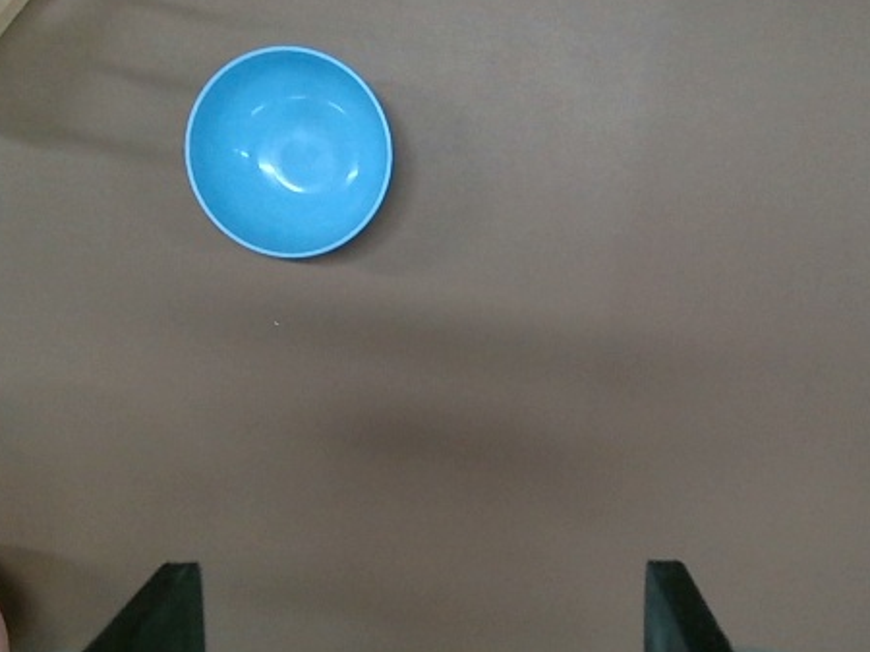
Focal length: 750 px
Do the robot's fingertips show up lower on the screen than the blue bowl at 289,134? yes
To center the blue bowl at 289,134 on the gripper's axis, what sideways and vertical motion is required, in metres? 0.118 left and 0.140 up
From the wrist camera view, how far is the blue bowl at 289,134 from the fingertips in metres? 0.410
